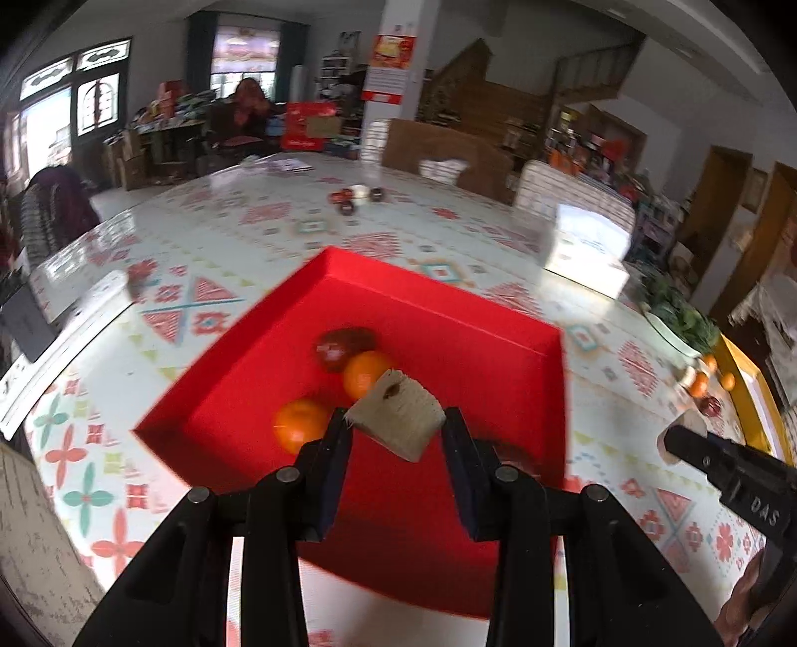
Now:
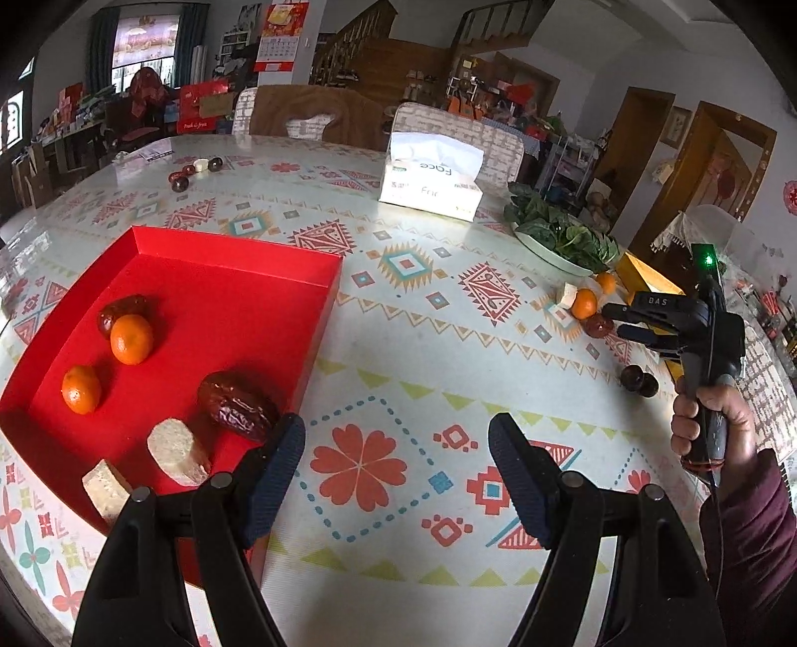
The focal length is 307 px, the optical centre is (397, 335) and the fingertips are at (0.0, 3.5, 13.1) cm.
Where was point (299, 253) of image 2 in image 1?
[526, 319]
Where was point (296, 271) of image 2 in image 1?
[517, 335]
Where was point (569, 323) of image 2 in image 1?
[687, 400]
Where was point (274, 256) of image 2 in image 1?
[496, 315]
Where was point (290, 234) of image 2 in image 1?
[486, 291]
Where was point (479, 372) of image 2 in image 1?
[641, 438]
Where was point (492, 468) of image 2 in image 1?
[651, 510]
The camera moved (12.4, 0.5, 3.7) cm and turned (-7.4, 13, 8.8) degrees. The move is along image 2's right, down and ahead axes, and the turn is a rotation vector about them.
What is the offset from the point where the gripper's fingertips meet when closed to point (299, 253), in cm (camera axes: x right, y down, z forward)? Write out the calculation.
Same point in image 1: (526, 319)
Lens distortion: too large to triangulate
Depth ≈ 22.7 cm
Right of the camera ≈ -7.8 cm
Down from the camera ≈ -6.5 cm
From the fingertips = (right, down, depth) − fingertips = (-7.8, -6.5, 22.7) − (0.0, 3.5, 13.1) = (-7.8, -10.0, 9.6) cm
Would the fingertips close on that exact spot? no
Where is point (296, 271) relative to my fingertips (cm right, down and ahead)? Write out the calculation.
Same point in image 1: (517, 335)
Lens distortion: too large to triangulate
Depth ≈ 24.0 cm
Right of the camera ≈ -8.4 cm
Down from the camera ≈ -5.3 cm
From the fingertips = (right, down, depth) − fingertips = (-8.4, -5.3, 24.0) − (0.0, 3.5, 13.1) = (-8.4, -8.8, 10.9) cm
Would the fingertips close on that exact spot? no
